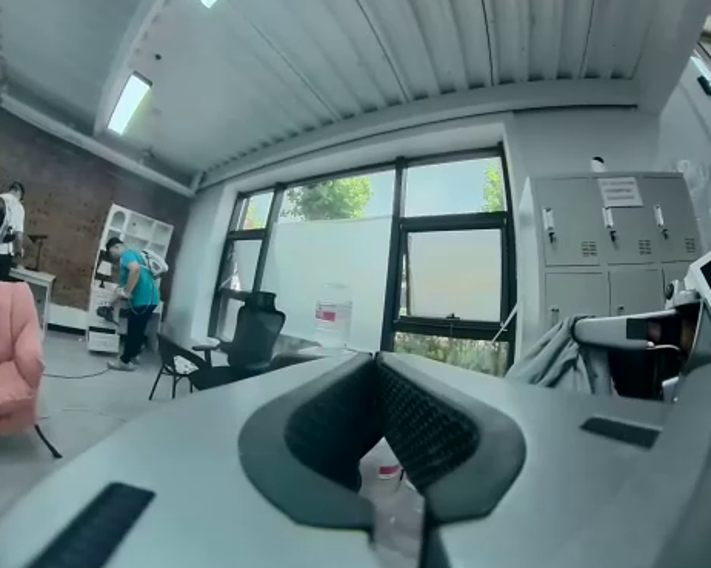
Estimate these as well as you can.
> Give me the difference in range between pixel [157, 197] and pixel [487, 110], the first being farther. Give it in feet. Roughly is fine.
6
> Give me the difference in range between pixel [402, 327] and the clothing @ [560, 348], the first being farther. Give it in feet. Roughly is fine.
6
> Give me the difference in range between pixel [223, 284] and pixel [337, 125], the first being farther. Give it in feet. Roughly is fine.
5
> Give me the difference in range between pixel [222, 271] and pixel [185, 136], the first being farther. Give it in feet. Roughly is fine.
3
